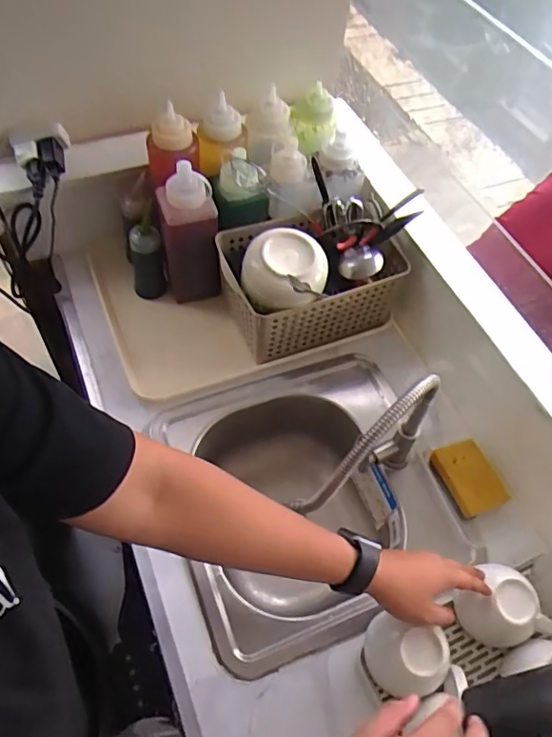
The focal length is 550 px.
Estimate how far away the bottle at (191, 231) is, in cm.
85.8
